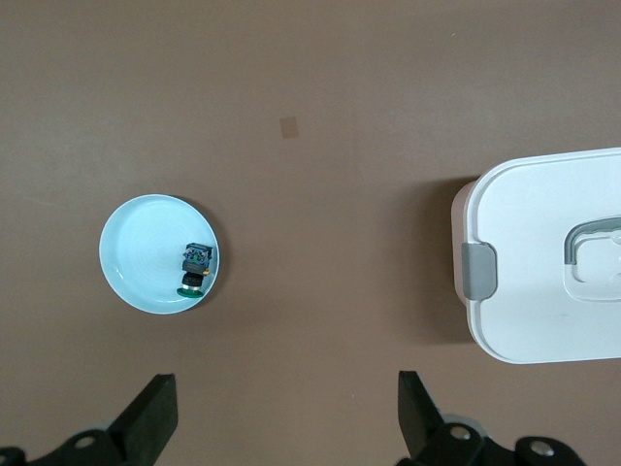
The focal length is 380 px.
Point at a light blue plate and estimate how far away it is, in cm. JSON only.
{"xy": [147, 232], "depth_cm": 58.1}
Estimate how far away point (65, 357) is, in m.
0.619
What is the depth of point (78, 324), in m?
0.610
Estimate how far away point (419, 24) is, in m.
0.529
